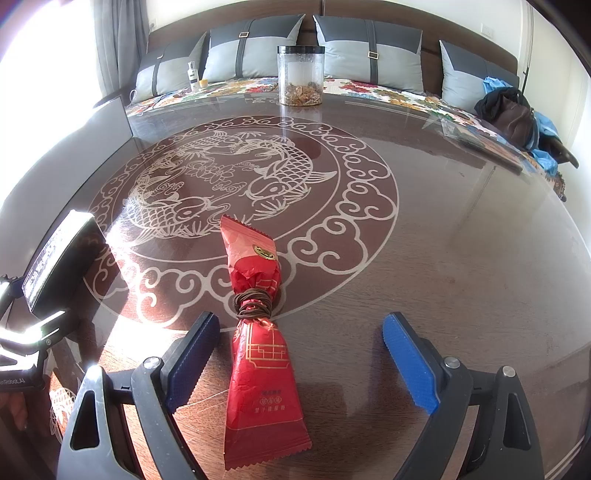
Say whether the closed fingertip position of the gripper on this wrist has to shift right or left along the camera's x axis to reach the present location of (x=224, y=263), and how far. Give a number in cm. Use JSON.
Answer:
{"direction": "left", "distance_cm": 5.0}

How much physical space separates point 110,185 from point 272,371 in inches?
12.33

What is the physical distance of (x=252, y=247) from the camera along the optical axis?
0.11 m

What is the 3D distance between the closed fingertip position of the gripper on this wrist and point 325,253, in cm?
4.3

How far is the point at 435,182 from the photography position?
203mm

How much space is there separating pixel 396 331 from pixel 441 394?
45 mm

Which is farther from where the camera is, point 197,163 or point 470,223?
point 197,163

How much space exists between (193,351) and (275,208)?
122mm

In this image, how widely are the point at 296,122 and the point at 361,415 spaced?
0.34 m

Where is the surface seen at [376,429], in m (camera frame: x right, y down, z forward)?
(0.038, 0.088, 0.082)

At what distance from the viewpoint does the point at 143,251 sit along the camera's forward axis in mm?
150

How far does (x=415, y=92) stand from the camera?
0.82 m

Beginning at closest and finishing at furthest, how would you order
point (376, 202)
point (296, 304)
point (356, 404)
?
point (356, 404) < point (296, 304) < point (376, 202)

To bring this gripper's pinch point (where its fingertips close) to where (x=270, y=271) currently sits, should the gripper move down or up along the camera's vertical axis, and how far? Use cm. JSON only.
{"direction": "up", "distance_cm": 2.7}

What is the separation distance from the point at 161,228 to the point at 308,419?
173mm

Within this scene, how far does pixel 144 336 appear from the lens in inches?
4.34

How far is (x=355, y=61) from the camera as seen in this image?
775 mm

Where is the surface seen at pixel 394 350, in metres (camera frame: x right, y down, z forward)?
(0.046, 0.047, 0.095)

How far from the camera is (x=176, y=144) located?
0.27 meters

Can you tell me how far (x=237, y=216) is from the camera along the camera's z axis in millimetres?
169

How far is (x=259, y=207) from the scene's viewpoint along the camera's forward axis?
0.574ft

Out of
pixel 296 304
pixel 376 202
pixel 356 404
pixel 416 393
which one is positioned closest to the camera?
pixel 416 393

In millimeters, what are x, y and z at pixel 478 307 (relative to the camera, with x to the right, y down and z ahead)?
(126, 38, 118)

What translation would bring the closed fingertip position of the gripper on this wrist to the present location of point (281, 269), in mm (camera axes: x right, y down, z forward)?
(-12, -26, 11)

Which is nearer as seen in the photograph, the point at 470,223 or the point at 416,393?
the point at 416,393

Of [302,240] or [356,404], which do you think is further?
[302,240]

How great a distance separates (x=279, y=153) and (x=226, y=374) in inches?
8.36
